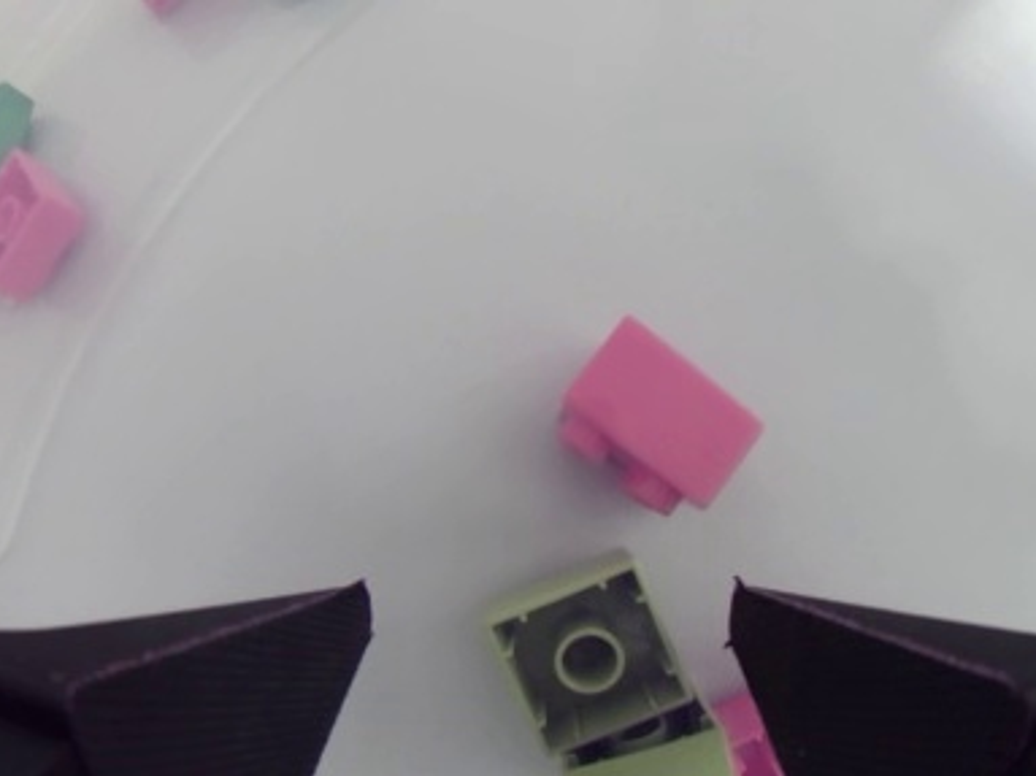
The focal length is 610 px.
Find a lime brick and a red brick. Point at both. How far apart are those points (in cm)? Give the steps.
Lime brick: at (596, 688), depth ≈ 11.1 cm
Red brick: at (661, 409), depth ≈ 10.3 cm
Offset across the image ≈ 5.4 cm
Depth offset = 11.1 - 10.3 = 0.8 cm
Distance = sqrt(offset across the image^2 + depth offset^2) = sqrt(5.4^2 + 0.8^2) = 5.5 cm
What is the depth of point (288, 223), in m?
0.13
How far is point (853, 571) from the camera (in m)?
0.13
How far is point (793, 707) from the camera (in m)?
0.08
